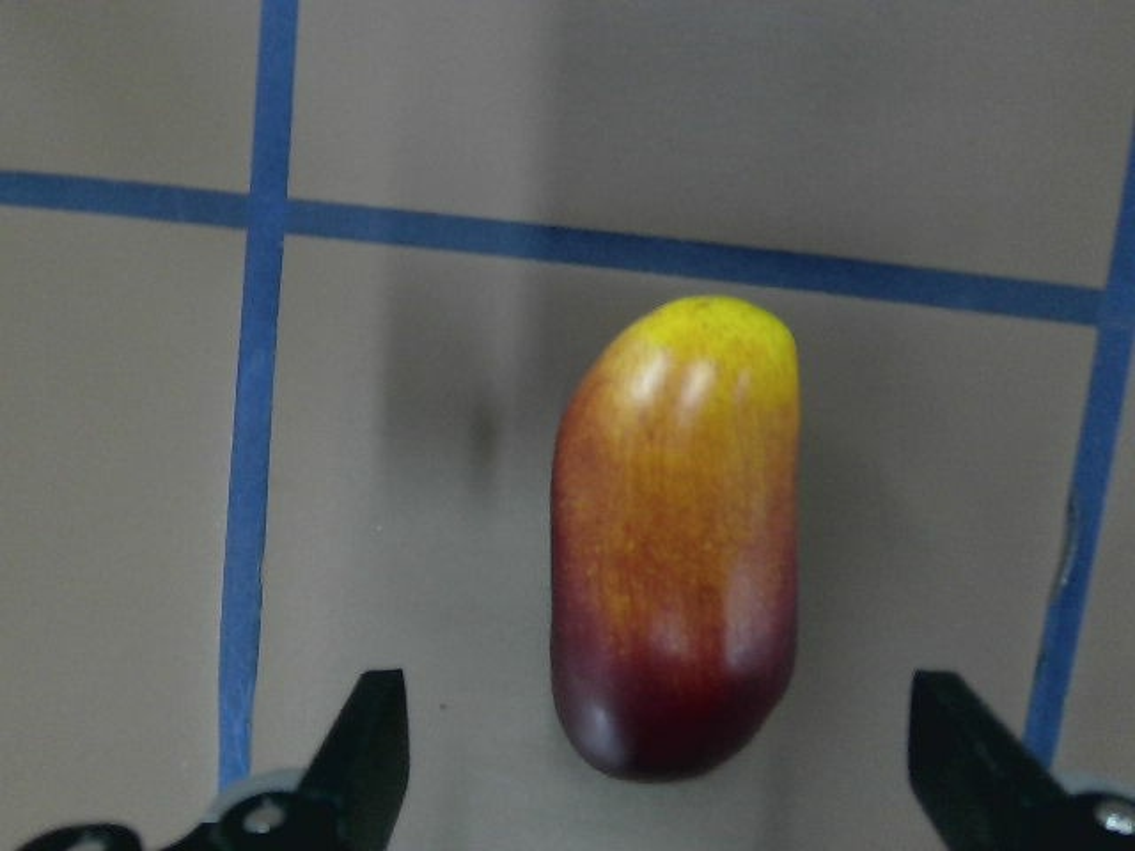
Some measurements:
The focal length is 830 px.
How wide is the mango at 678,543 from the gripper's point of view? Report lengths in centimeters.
around 5.5 centimeters

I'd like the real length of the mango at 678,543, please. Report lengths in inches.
around 4.3 inches

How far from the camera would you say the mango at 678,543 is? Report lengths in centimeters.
around 17.6 centimeters

